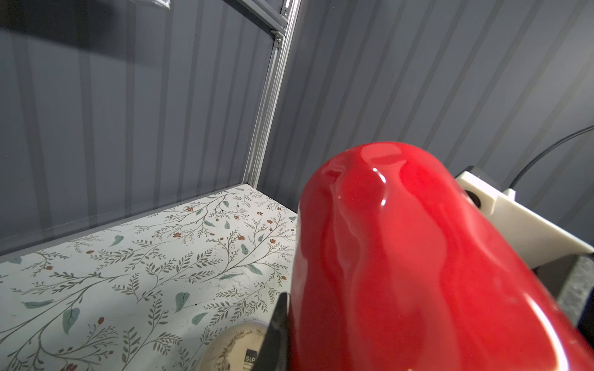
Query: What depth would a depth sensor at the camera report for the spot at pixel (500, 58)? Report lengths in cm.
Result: 41.4
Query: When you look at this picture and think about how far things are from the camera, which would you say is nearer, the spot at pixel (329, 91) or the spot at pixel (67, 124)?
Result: spot at pixel (67, 124)
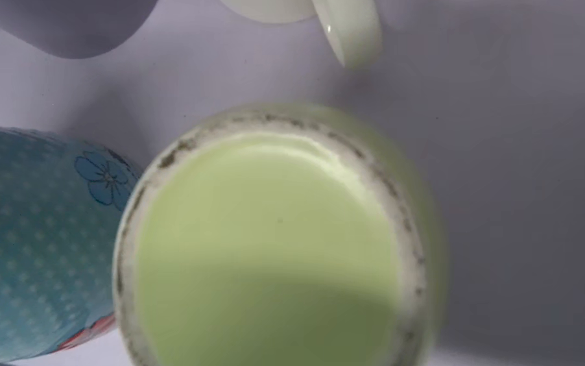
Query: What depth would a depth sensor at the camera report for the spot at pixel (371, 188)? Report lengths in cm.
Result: 7.5
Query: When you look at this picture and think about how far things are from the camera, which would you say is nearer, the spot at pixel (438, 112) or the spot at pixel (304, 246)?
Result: spot at pixel (304, 246)
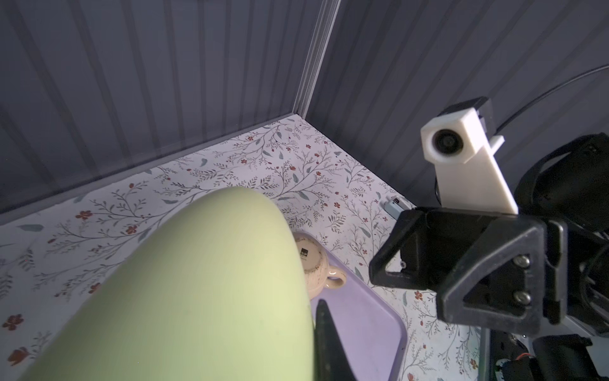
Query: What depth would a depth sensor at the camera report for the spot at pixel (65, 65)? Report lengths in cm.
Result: 29.4
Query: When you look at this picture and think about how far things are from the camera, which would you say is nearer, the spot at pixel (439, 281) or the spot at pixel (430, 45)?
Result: spot at pixel (439, 281)
